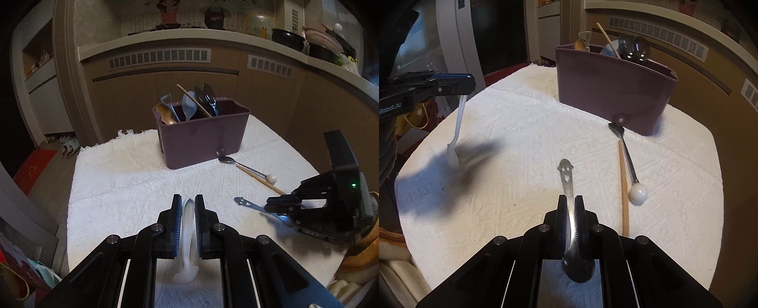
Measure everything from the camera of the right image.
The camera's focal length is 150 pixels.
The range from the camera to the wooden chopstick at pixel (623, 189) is 6.1 inches.
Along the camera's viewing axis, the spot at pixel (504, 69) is 71.2 inches out.
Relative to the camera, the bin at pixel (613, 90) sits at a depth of 7.2 inches.
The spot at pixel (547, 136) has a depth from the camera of 8.0 inches.
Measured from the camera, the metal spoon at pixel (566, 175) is 6.6 inches away.
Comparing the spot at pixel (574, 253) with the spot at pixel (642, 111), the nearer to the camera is the spot at pixel (574, 253).
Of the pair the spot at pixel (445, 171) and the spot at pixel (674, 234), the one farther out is the spot at pixel (445, 171).
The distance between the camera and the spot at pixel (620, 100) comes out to 7.4 inches.
